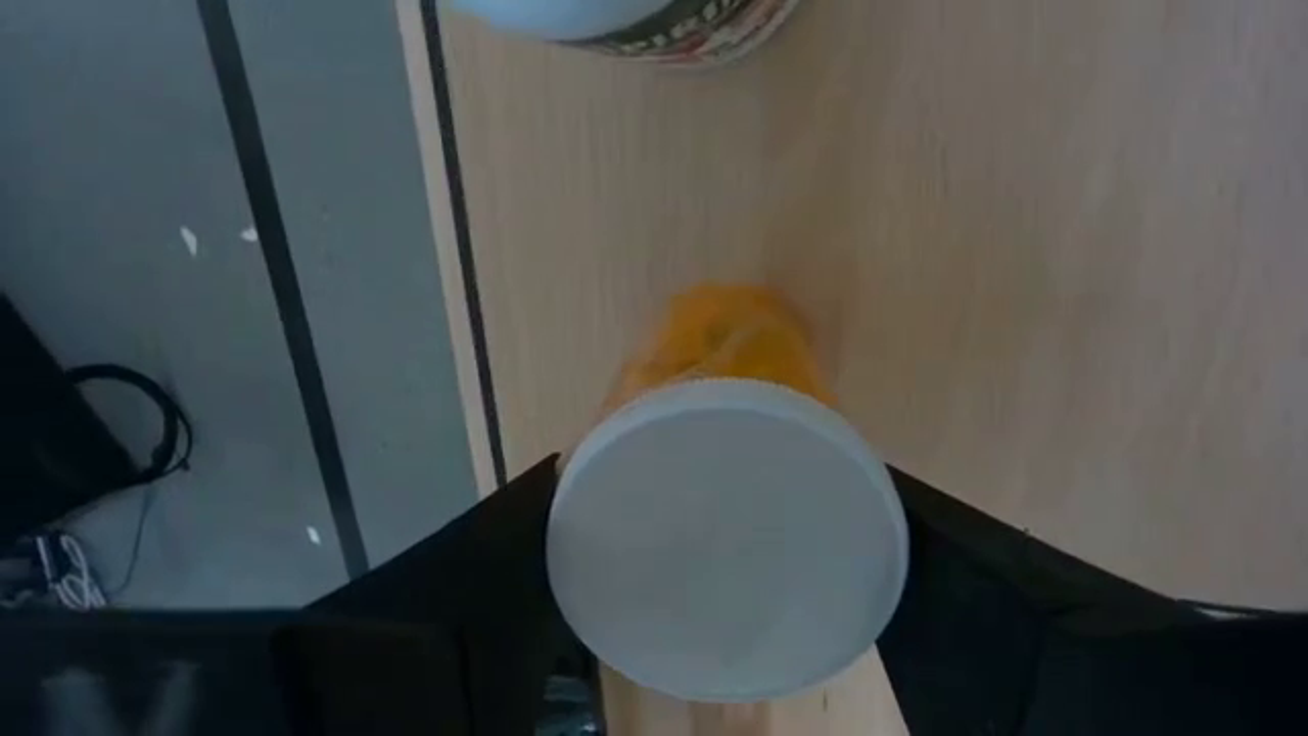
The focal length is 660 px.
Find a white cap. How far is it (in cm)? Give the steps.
Position in the image: (728, 538)
Opposite edges: (548, 539), (906, 539)
Apparent size = 906 - 548 = 358 px
Physical size ≈ 4.1 cm
Distance = focal length * physical size / apparent size = 660 * 4.1 / 358 = 7.6 cm
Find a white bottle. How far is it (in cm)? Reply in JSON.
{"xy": [669, 31], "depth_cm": 8.9}
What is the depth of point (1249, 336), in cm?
11.8
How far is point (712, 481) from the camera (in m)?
0.07
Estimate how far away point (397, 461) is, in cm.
139.7
